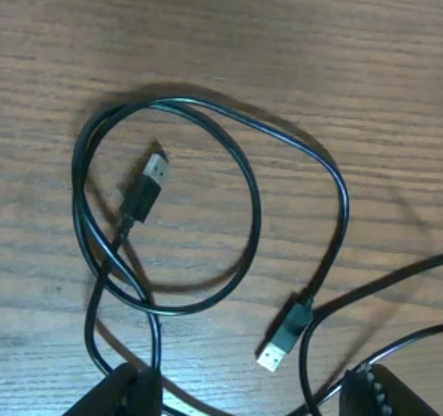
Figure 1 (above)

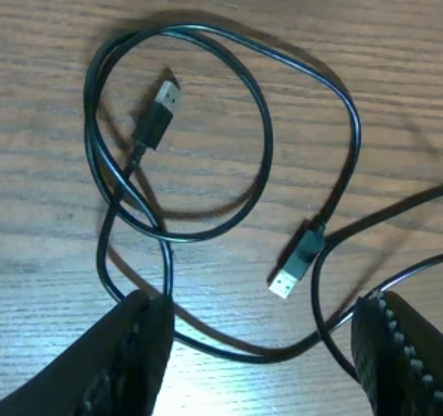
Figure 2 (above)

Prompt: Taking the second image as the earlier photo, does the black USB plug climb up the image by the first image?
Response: No

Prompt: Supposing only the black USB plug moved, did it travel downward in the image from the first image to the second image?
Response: No

